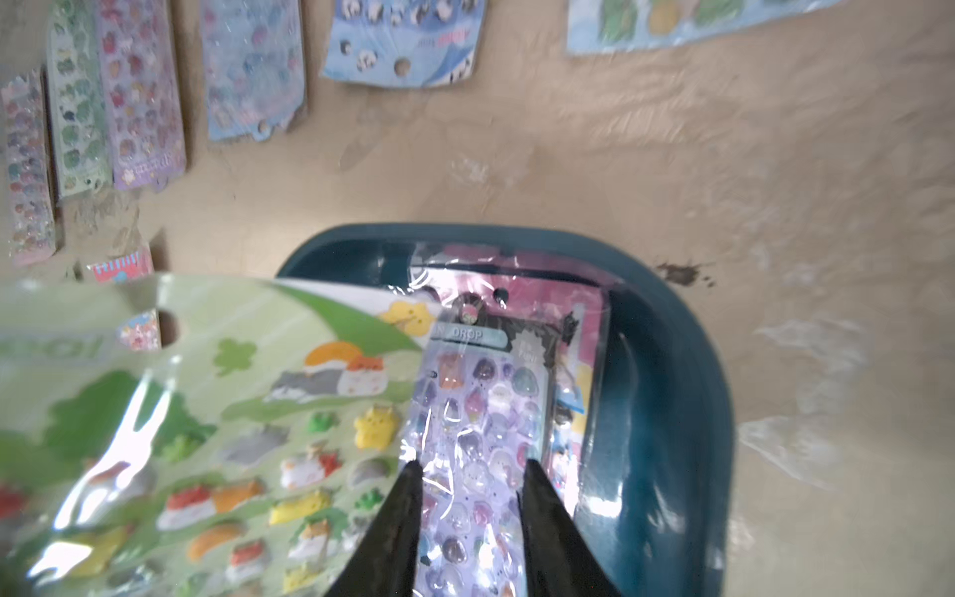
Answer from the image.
Prompt: Estimate the straight-line distance from the gripper tips to the lilac sticker sheet @ (480, 413). Report lengths in centimeters. A rough figure will do.
Response: 7

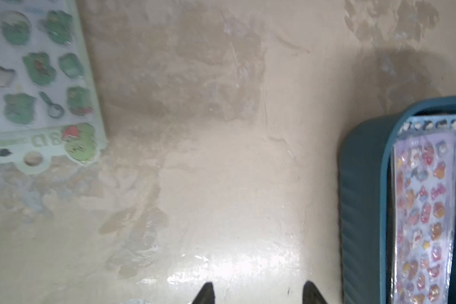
Prompt: Estimate the straight-line distance from the gripper tips to the green sticker sheet @ (27, 75). Report lengths in centimeters. A rough figure will do.
Response: 19

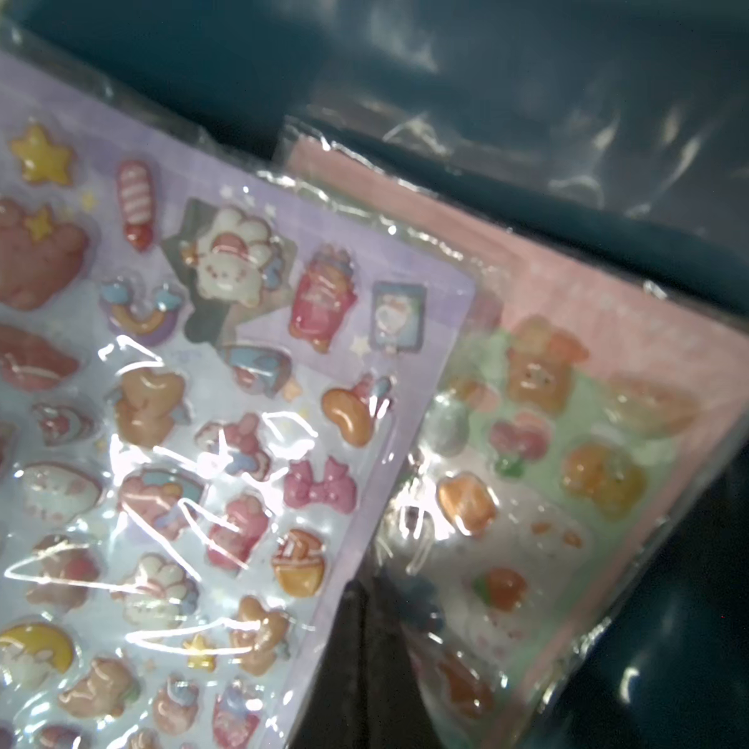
Prompt: Estimate the straight-line distance from the gripper tips to the pink-edged sheet @ (615, 402). Report lengths in centimeters. A rough figure will do.
Response: 7

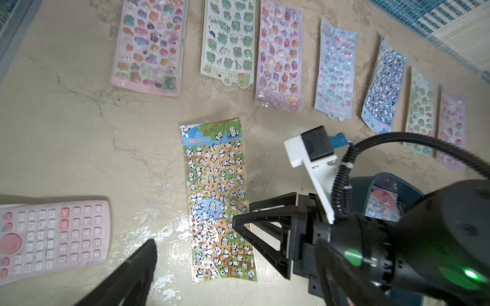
Prompt: Estimate the straight-line distance from the gripper tips to the panda sticker sheet @ (218, 201). Report lengths in centimeters. A rough figure will do.
Response: 19

